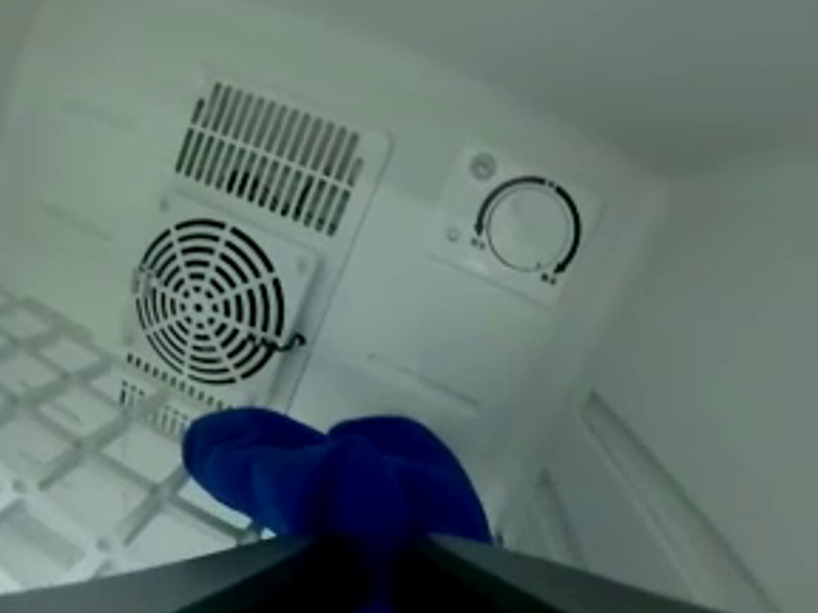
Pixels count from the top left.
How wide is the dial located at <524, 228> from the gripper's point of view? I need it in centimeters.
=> 4.7 cm.
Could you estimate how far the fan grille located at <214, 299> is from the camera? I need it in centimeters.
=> 18.9 cm.
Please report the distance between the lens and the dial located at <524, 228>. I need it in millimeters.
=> 177 mm.
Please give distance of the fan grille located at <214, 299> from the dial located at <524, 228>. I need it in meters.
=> 0.142 m.
